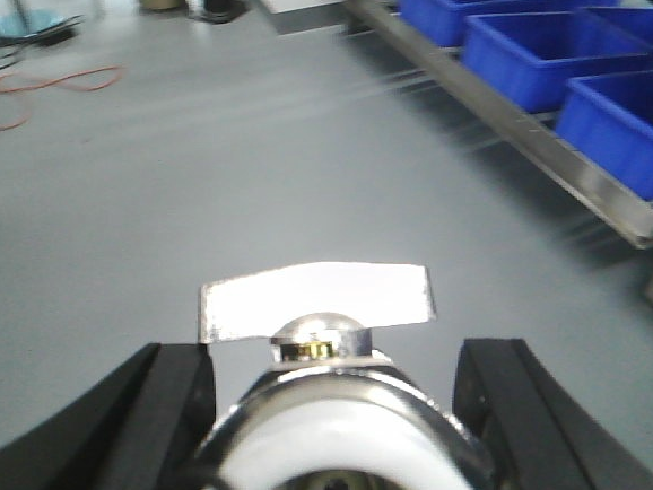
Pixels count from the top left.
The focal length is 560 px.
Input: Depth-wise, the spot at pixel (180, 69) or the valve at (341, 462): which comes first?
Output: That would be the valve at (341, 462).
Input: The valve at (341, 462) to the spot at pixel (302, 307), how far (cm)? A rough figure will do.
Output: They're about 18 centimetres apart.
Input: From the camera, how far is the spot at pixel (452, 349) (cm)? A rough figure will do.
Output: Around 145 centimetres.
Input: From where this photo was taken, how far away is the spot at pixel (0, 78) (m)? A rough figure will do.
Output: About 2.26 metres from the camera.
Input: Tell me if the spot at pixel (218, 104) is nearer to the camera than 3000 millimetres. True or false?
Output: True.
